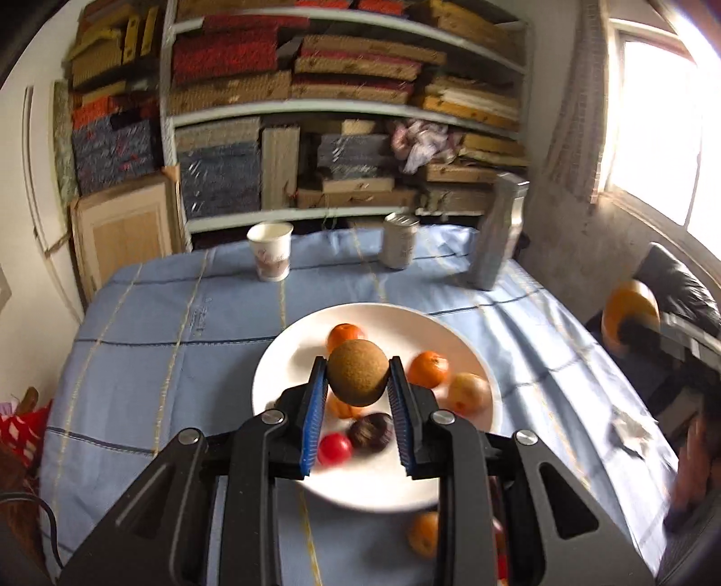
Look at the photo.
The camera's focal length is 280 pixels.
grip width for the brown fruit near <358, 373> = 2.5 cm
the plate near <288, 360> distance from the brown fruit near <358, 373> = 21.6 cm
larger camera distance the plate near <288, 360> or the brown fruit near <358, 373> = The plate
